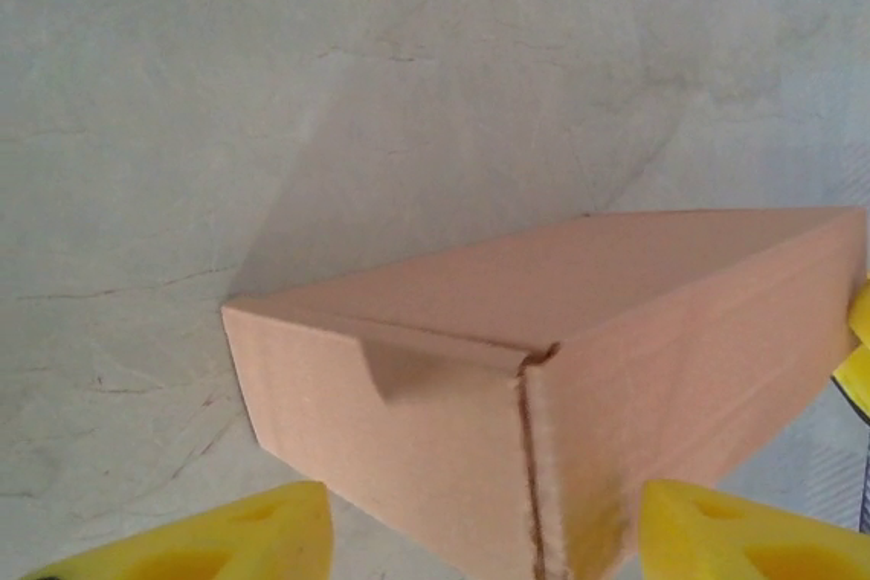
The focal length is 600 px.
can u tell if the paper box at x=611, y=330 is left or right of gripper right
Compute the depth of the paper box at x=611, y=330 in camera coordinates. I need it in inches. Number only. 3.7
Up or down relative to the camera picture to get the arm pointing at the paper box at x=611, y=330? up
